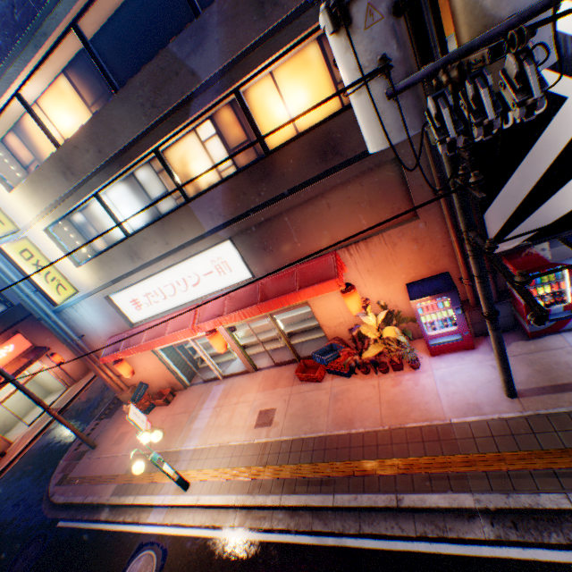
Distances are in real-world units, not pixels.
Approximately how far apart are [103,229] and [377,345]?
34.5 ft

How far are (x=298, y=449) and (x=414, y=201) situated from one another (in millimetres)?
7137

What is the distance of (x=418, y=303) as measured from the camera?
24.7ft

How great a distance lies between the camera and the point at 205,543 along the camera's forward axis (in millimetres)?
7129

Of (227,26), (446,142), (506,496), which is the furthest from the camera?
(227,26)

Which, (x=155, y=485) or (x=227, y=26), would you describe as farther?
(x=155, y=485)

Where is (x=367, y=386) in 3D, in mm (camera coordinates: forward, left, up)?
(8422, -2408, -2961)

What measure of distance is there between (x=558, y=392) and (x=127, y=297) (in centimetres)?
1308

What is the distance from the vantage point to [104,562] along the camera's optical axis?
805cm

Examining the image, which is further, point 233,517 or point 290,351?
point 290,351

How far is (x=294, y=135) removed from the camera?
7680 millimetres

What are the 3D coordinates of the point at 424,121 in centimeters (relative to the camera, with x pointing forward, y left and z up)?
(342, -165, 196)

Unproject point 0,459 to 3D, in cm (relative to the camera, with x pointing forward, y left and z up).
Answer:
(1662, 1660, -1010)

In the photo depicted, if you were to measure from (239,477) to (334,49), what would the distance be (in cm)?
949

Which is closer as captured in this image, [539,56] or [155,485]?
[539,56]

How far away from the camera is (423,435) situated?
6551 mm

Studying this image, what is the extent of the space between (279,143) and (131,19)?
4624 mm

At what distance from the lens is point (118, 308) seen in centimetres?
1148

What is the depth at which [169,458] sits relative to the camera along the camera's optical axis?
996 cm

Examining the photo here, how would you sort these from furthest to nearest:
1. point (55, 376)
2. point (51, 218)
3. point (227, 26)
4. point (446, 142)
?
point (55, 376) → point (51, 218) → point (227, 26) → point (446, 142)

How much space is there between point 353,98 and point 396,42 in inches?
25.7

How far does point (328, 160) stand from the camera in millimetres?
6875

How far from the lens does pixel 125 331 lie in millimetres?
11891
